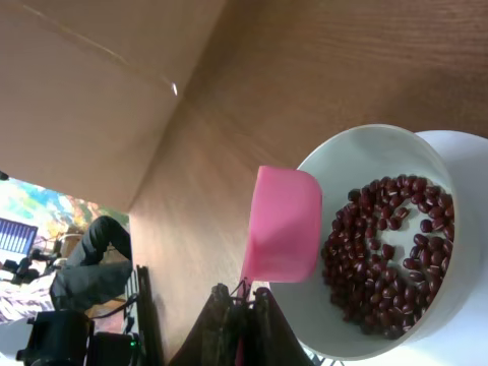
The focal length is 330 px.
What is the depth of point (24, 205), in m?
2.403
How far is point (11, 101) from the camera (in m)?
0.804
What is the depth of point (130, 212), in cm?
96.2
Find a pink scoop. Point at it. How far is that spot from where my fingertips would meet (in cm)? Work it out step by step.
Where the fingertips would meet: at (247, 303), depth: about 9.5 cm
Pink scoop: at (286, 203), depth: about 11.8 cm
Forward = object depth - fingertip depth = 11.8 - 9.5 = 2.3 cm
Right of the fingertips: about 1.4 cm
Down from the fingertips: about -2.7 cm
Distance = sqrt(forward^2 + right^2 + down^2) = sqrt(2.3^2 + 1.4^2 + (-2.7)^2) = 3.8 cm
